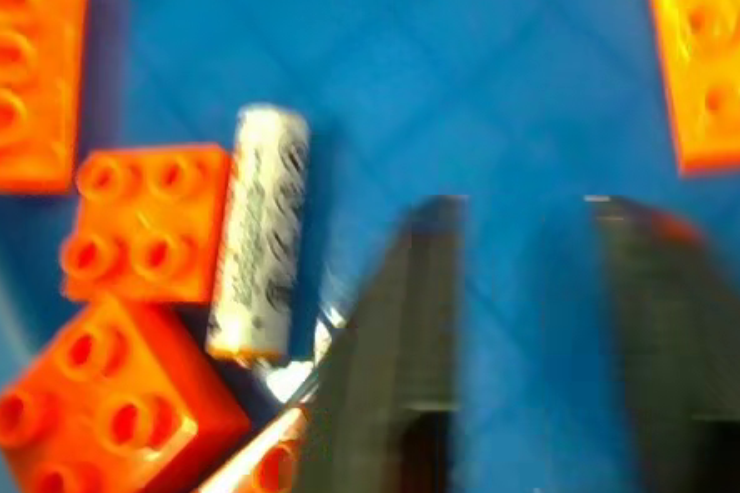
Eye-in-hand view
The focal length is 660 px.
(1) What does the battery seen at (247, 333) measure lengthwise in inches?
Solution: 2.0
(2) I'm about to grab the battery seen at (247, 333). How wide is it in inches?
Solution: 0.6
